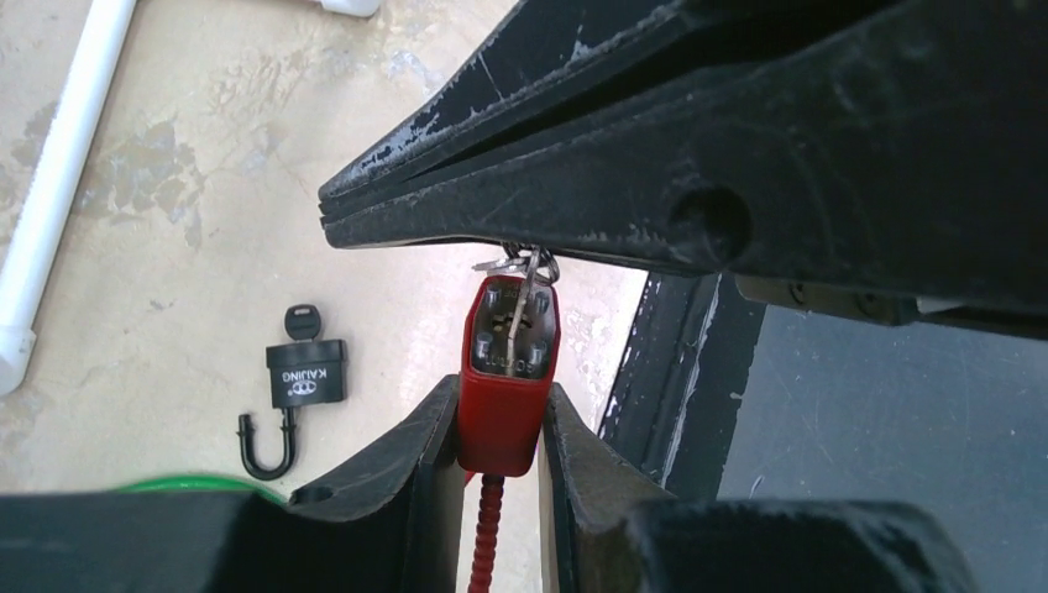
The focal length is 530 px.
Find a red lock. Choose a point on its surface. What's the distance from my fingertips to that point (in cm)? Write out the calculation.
Where the fingertips would meet: at (503, 388), depth: about 14.8 cm
Red lock: at (507, 377), depth: about 10.2 cm
Ahead = object depth - fingertip depth = 10.2 - 14.8 = -4.6 cm
Right of the fingertips: about 0.3 cm
Down from the fingertips: about -1.0 cm
Straight-line distance = sqrt(ahead^2 + right^2 + down^2) = sqrt((-4.6)^2 + 0.3^2 + (-1.0)^2) = 4.7 cm
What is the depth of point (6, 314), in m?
0.375
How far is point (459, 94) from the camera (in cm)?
7.1
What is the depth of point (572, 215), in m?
0.063
